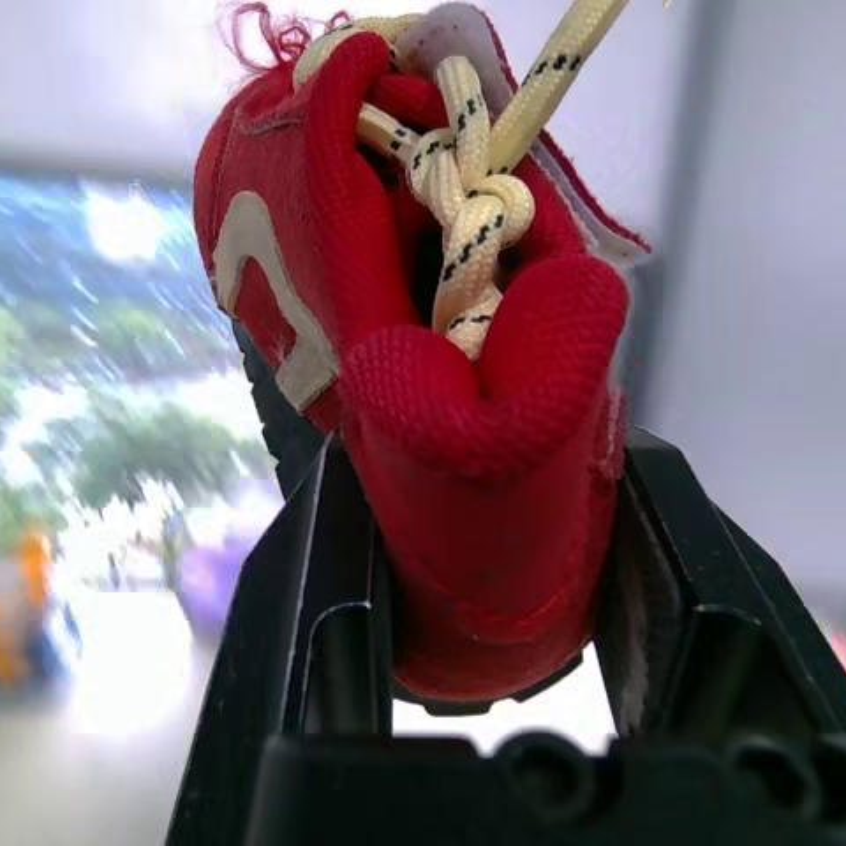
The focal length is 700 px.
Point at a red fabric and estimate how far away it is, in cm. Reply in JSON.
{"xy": [489, 480], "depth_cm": 5.7}
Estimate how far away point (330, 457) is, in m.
0.08
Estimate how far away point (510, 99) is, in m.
0.07
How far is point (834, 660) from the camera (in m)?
0.06
